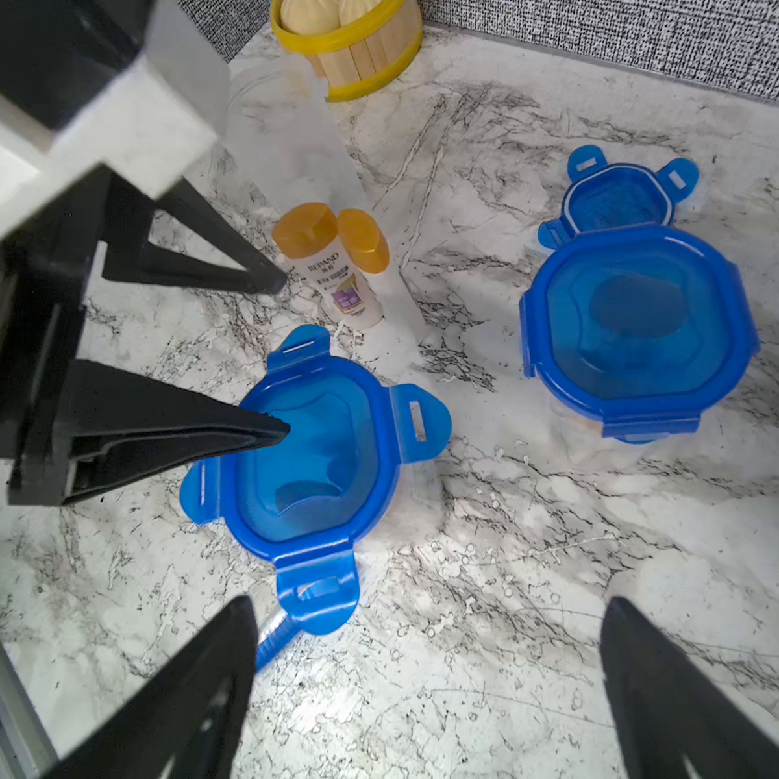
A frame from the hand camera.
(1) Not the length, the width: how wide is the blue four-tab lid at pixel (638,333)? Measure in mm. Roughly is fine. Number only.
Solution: 86
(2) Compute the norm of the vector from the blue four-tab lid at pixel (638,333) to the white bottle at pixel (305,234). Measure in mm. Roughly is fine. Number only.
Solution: 206
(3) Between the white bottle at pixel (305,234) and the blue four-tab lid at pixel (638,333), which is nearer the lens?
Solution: blue four-tab lid
